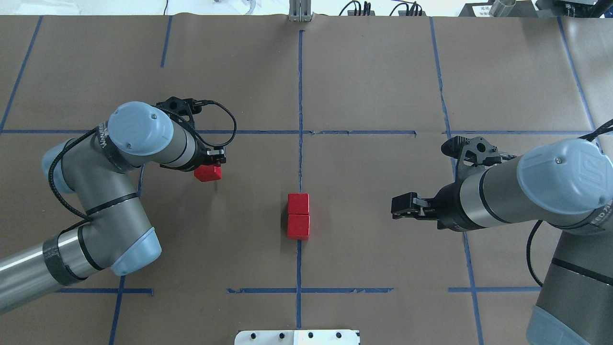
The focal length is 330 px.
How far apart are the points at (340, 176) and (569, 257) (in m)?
0.525
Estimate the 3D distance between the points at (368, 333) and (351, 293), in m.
0.089
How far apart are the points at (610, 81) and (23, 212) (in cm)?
160.9
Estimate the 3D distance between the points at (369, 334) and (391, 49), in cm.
77.3
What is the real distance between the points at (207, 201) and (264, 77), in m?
0.387
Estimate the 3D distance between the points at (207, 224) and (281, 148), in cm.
26.7
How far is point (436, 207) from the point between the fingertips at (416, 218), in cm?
12.2
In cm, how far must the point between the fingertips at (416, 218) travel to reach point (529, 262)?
18.6
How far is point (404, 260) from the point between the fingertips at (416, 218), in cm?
19.6
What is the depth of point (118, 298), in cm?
74.3
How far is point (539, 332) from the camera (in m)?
0.393
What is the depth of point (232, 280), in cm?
76.3
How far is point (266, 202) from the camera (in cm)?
82.6
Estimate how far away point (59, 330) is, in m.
0.719
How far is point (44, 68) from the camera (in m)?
0.968
